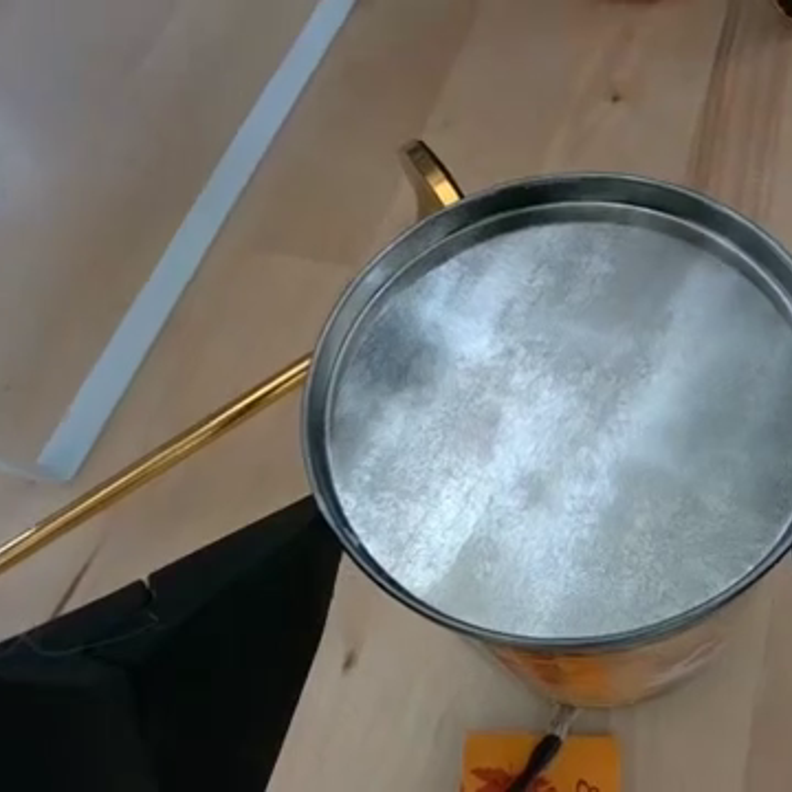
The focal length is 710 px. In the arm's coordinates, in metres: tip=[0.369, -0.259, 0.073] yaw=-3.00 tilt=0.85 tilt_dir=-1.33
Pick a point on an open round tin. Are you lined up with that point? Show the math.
Open round tin: at (575, 419)
Where the gripper would land if lowered vertically: (565, 526)
Gap right in the picture ≈ 0.002 m
Gap up in the picture ≈ 0.009 m
Picture right, in the arm's axes = (cos(yaw), sin(yaw)) = (cos(-3.00), sin(-3.00)) = (-0.990, -0.141)
Picture up, in the arm's axes = (-sin(yaw), cos(yaw)) = (0.141, -0.990)
Move = gap right × picture right + gap up × picture up = 0.002 × (-0.990, -0.141) + 0.009 × (0.141, -0.990) = (-0.001, -0.009) m
Target = tip + move = (0.369, -0.259) + (-0.001, -0.009) = (0.368, -0.268) m
Distance to move = √((-0.001)² + (-0.009)²) = 0.009 m
Lined up (within 0.02 m)? 0.009 < 0.02, so yes
